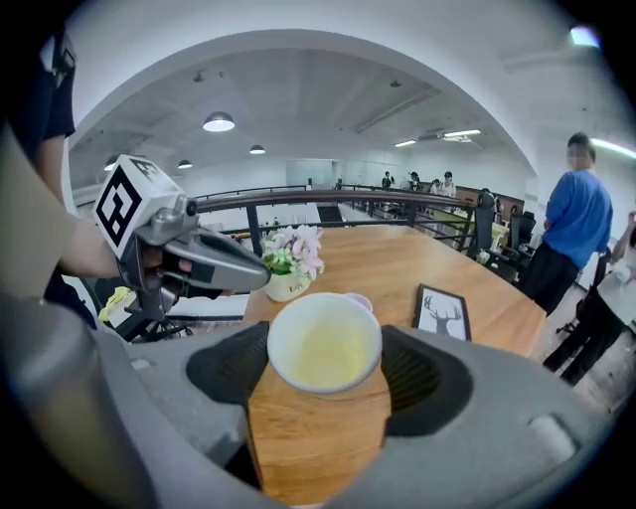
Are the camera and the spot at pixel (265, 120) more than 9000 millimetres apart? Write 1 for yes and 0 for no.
0
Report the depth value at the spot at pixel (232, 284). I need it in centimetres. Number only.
13.2
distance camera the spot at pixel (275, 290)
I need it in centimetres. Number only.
36.5
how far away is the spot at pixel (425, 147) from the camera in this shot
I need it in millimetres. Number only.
4590
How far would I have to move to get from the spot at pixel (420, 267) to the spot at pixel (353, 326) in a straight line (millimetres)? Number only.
580
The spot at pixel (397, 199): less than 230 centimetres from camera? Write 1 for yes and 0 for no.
1
